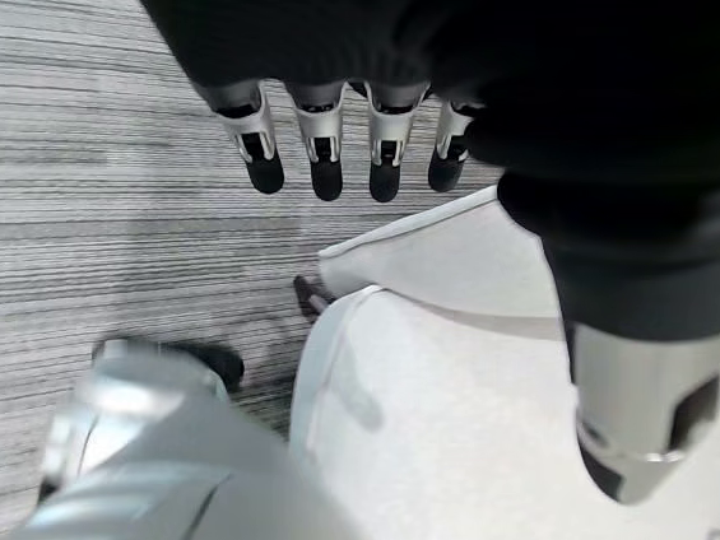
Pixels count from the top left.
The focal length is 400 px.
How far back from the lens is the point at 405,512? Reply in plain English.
Around 27.2 cm.
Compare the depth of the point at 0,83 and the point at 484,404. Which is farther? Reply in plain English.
Farther: the point at 0,83
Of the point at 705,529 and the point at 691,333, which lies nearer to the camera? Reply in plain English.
Closer: the point at 691,333
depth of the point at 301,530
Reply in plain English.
About 17.5 cm from the camera.
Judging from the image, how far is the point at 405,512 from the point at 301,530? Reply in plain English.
~12.5 cm
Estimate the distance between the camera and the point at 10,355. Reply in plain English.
The camera is 52.9 cm from the point at 10,355.
